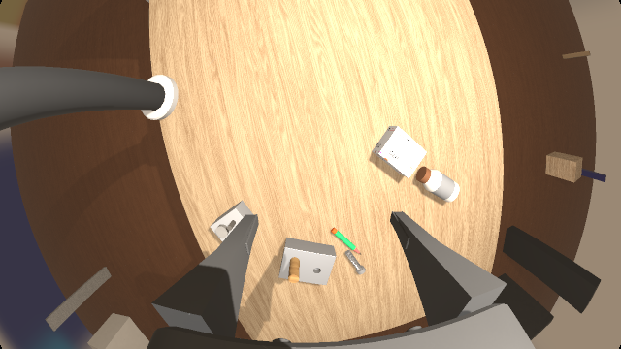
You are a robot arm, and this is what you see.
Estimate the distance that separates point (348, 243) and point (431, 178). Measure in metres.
0.20 meters.
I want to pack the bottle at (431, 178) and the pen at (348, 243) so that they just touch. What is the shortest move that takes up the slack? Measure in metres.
0.17 meters.
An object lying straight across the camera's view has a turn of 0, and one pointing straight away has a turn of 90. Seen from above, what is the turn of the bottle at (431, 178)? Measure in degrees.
26 deg.
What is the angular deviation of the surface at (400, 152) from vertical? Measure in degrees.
90 deg.
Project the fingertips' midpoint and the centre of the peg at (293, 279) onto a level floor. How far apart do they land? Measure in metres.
0.19 meters.
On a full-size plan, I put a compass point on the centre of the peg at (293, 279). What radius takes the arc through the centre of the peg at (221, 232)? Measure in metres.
0.14 meters.
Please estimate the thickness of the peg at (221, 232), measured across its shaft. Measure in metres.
0.02 meters.
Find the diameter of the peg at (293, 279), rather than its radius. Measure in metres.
0.02 meters.
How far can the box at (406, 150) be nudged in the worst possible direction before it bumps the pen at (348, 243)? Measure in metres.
0.15 meters.
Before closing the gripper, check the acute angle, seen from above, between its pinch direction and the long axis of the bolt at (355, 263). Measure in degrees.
57 deg.
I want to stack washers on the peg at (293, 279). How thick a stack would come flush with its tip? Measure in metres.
0.05 meters.
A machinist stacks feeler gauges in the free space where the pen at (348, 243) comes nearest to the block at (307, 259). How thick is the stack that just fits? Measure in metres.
0.02 meters.
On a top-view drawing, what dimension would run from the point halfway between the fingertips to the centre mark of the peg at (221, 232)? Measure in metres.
0.20 meters.
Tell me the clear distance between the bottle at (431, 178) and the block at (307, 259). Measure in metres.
0.20 meters.
